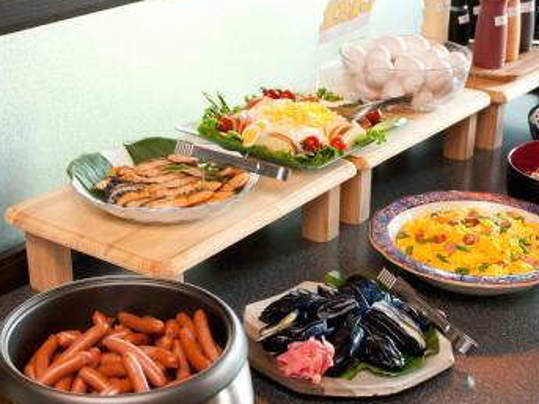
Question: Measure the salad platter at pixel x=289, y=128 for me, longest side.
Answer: Around 33 centimetres, longest side.

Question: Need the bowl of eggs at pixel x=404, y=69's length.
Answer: Roughly 20 centimetres.

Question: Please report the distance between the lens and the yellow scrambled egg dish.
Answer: It's roughly 215 centimetres from the lens.

